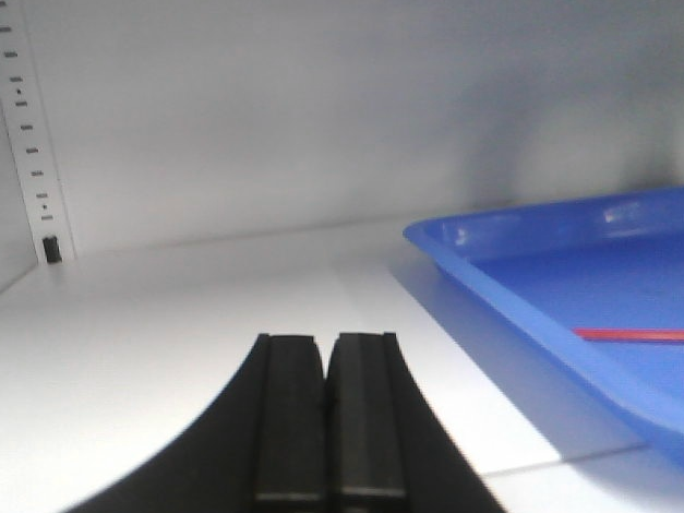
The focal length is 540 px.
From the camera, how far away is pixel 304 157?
0.495m

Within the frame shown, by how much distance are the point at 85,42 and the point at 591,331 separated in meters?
0.426

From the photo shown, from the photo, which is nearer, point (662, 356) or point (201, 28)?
point (662, 356)

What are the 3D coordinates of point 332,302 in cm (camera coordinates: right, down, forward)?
(-0.6, 2.8, 32.7)

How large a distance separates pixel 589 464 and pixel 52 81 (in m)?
0.461

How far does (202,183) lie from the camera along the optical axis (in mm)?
485

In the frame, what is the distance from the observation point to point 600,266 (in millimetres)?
342

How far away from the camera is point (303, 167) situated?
498mm

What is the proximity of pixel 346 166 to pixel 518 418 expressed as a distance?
0.342m

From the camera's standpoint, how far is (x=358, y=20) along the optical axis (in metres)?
0.468

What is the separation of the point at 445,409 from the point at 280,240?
299mm

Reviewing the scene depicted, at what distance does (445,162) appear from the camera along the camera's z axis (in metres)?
0.522

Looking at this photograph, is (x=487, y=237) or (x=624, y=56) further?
(x=624, y=56)

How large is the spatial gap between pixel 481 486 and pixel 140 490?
1.69 inches

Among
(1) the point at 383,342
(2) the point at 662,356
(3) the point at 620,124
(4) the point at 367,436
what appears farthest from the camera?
(3) the point at 620,124

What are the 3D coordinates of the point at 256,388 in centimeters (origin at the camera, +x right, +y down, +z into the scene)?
(-1.4, 2.2, 9.2)

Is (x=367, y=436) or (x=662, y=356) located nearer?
(x=367, y=436)

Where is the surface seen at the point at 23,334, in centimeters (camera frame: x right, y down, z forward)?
(-18.7, 4.6, 31.7)

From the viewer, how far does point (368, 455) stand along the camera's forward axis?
76 mm

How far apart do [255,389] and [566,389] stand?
16.2 centimetres

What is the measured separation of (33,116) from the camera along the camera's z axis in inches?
17.32

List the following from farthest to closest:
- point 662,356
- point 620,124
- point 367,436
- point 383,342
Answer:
point 620,124 > point 662,356 > point 383,342 > point 367,436

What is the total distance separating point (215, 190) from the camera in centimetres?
48.9
